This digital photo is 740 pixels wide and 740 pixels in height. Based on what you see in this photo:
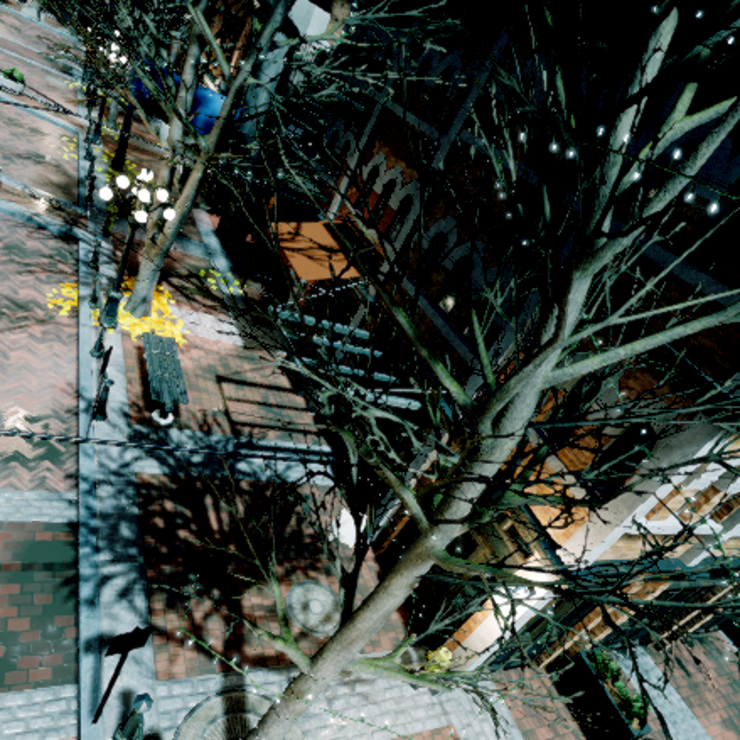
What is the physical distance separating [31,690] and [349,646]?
4.11 metres

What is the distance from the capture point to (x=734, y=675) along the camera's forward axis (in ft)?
42.7

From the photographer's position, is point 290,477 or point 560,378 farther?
point 290,477

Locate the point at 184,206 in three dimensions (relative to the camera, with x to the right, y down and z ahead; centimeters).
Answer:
(-403, -348, 1173)

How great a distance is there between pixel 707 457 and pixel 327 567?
702 cm

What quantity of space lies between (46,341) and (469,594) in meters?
9.78

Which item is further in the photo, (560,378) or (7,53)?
(7,53)

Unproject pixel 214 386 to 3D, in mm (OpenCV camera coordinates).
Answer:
(-3654, 428, 12418)

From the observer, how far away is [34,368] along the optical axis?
33.7 ft

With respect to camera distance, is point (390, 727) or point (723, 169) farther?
point (390, 727)

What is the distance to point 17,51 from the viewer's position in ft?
92.1

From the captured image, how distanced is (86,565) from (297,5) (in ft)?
51.0

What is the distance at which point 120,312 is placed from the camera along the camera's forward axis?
12976 millimetres

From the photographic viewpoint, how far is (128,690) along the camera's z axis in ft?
20.7

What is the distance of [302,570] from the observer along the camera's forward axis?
9215mm

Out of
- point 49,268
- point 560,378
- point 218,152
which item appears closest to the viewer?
point 560,378

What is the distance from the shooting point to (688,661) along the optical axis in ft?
41.2

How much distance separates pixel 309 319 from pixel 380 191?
4.67 metres

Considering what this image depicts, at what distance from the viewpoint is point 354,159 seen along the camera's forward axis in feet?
48.2

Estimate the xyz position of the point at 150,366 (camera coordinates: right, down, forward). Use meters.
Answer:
(-4.54, -0.04, 10.90)

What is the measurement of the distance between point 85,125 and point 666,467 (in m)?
26.3

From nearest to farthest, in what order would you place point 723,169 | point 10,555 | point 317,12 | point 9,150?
point 723,169, point 10,555, point 317,12, point 9,150

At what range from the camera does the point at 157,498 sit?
8.97 metres
